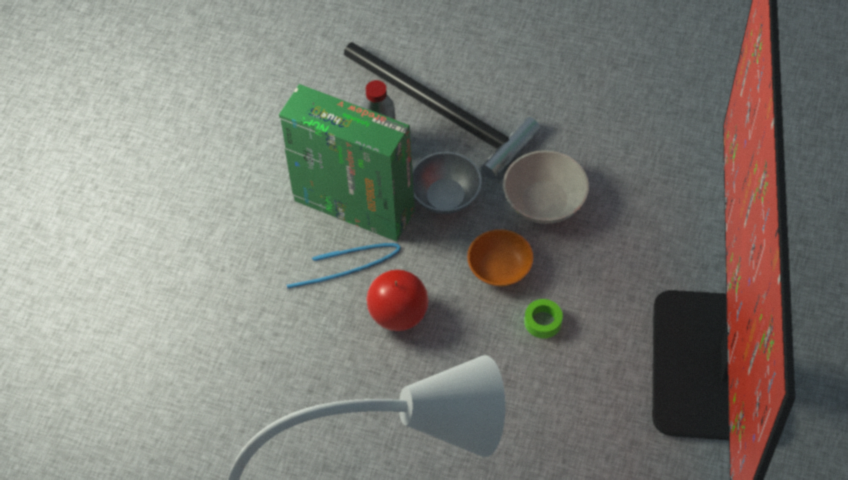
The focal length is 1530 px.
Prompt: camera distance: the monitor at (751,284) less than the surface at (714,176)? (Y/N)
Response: Y

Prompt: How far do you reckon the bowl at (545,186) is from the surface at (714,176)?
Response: 0.25 m

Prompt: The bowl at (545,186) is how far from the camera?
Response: 2.22 m

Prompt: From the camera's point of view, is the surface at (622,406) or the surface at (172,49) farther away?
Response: the surface at (172,49)

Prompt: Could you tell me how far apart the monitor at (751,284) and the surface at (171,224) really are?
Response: 0.87 m

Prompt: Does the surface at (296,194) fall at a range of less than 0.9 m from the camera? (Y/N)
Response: N

